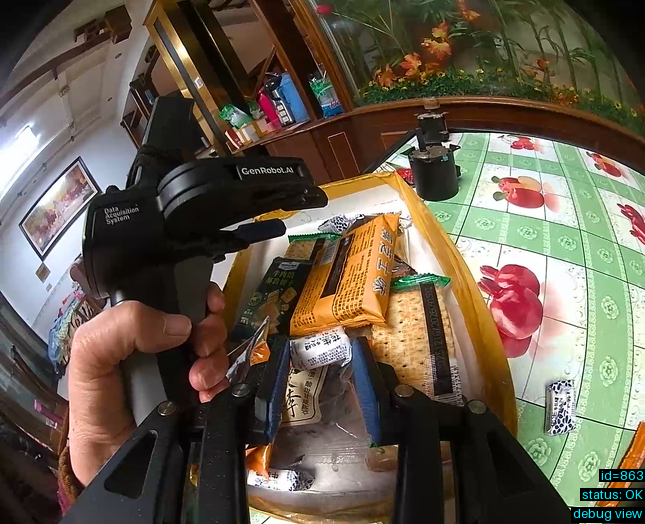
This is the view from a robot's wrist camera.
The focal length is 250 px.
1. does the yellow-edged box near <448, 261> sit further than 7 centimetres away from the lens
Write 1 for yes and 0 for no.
1
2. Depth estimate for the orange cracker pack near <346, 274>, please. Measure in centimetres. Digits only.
15.9
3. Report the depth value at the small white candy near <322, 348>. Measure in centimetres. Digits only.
11.8
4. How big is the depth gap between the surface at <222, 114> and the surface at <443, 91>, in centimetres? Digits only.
69.0
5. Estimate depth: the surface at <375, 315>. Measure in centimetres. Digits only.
13.2
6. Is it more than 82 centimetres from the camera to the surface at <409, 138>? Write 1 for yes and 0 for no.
0
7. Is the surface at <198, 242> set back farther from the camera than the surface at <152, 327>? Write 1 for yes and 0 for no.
1
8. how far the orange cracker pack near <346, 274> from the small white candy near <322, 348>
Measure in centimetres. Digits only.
5.8
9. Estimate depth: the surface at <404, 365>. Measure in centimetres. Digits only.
11.6
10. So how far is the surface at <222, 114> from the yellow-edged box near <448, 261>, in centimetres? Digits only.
197.6
